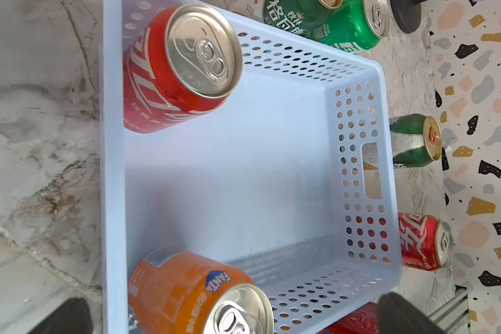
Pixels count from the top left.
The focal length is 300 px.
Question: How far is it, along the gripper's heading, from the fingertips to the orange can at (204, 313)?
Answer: 1.8 inches

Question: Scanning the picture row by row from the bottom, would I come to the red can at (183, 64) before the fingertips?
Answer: Nope

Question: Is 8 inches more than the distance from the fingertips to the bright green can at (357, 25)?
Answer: Nope

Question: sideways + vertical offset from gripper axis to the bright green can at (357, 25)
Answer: Right by 5.1 inches, up by 2.0 inches

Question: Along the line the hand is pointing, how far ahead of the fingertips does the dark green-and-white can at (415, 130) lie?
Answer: 10.5 inches

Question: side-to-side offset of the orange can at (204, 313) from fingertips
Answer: Left by 0.6 inches

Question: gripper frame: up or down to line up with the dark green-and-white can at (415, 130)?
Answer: Down

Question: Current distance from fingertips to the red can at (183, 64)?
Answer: 4.8 inches

